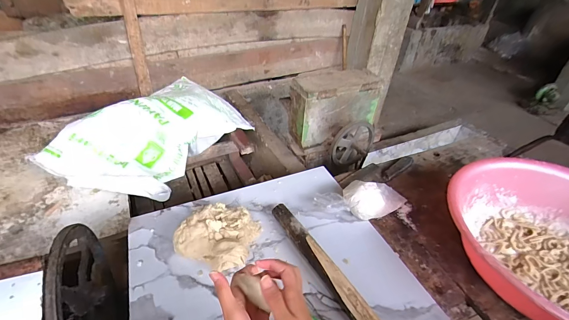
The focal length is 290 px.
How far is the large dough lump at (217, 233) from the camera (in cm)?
59.1
